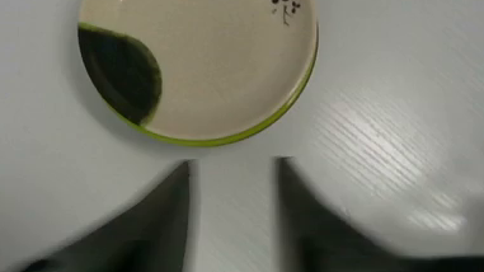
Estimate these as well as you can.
(1) Euclidean distance, fingertips → the cream plate seen at column 198, row 31?
(A) 38.6 inches (B) 8.5 inches (C) 18.1 inches
Solution: B
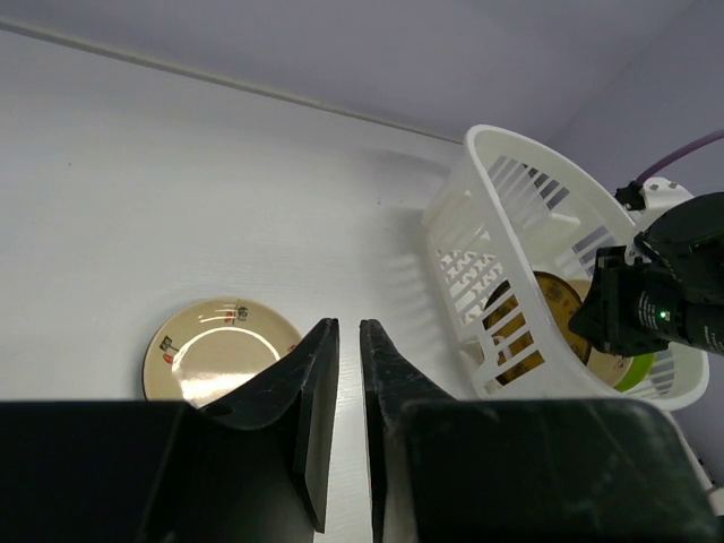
(2) Euclidean distance, fingertips → the rack seen at column 498, row 226?
(A) 7.5 inches (B) 14.7 inches
Solution: B
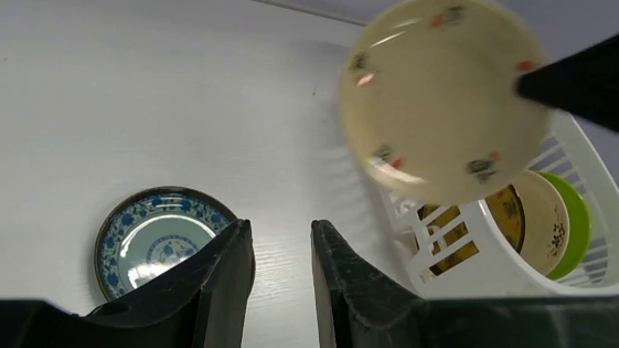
(3) Euclidean distance, fingertips → the mustard-brown plate seen at column 510, row 217?
(A) 16.6 inches (B) 6.3 inches (C) 10.2 inches (D) 3.9 inches
Solution: A
